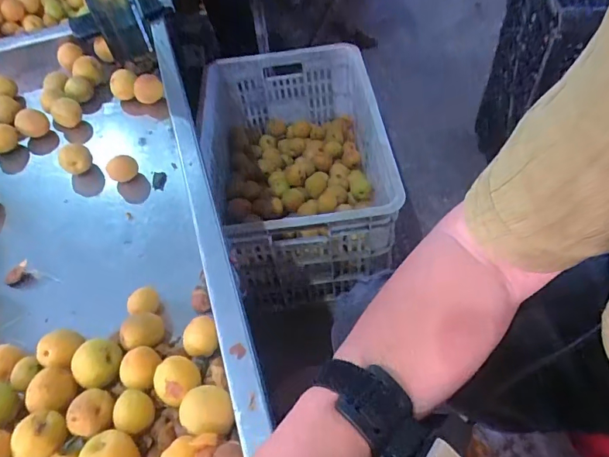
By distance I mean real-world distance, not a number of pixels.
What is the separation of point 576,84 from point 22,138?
764 millimetres

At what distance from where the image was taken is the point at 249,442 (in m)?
0.34

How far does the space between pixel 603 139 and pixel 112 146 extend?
25.77 inches

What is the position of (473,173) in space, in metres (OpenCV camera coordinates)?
(0.419, -0.137, 1.089)

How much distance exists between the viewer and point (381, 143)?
0.81 metres

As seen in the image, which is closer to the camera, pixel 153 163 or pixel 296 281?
pixel 153 163

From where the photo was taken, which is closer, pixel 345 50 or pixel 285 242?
pixel 285 242

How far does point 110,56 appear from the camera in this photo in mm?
814

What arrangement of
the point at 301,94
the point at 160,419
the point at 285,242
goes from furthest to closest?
1. the point at 301,94
2. the point at 285,242
3. the point at 160,419

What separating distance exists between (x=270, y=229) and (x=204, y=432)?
1.294 ft

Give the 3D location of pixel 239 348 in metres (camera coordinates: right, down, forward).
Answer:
(-0.056, 0.104, 0.384)

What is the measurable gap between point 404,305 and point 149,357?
0.829ft

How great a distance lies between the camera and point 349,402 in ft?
0.81

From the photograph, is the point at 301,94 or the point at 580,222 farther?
the point at 301,94

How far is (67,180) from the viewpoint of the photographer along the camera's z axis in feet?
2.07

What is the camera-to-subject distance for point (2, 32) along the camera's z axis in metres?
0.92

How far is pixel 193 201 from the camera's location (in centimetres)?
50.5

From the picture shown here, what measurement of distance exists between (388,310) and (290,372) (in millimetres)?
667

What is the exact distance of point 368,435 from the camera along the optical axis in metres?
0.24

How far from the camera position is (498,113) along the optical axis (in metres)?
1.08

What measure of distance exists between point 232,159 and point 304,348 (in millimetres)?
458

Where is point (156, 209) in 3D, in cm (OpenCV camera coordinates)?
(-19.5, -2.5, 58.1)

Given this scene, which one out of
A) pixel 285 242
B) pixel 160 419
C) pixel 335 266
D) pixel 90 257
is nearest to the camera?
pixel 160 419
